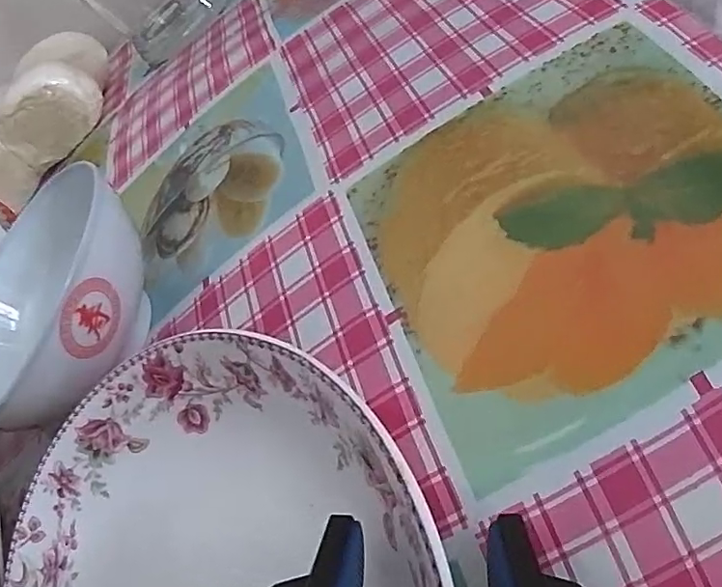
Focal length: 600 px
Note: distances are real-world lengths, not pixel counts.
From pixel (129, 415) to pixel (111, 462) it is 2 centimeters.
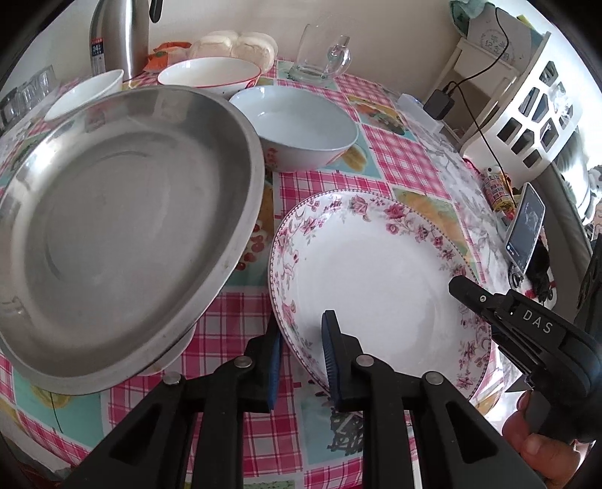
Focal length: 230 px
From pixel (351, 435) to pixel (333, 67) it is 48 centimeters.
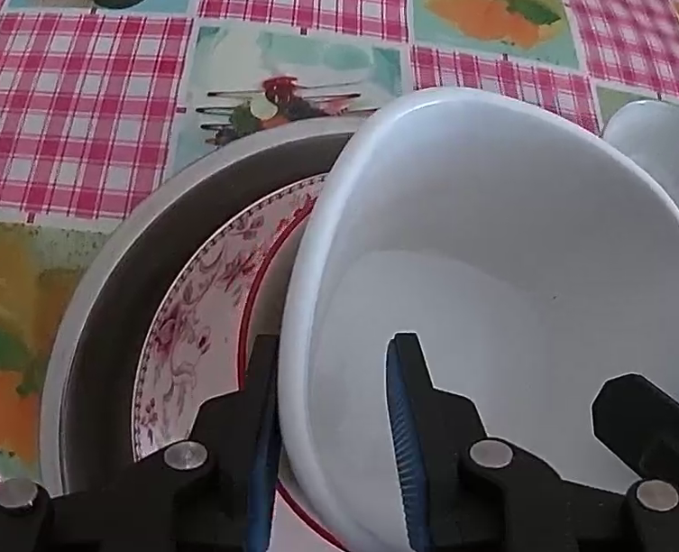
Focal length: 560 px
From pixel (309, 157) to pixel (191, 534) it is 14 centimeters.
